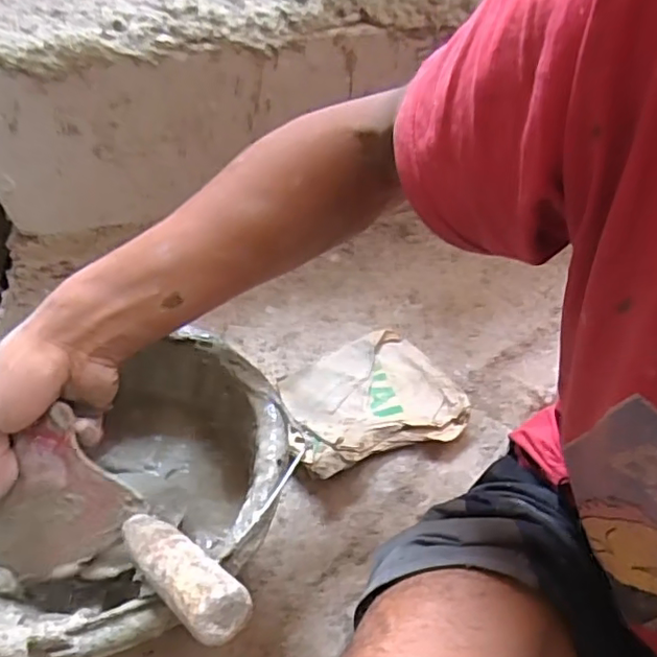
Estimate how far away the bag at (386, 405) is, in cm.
64.9
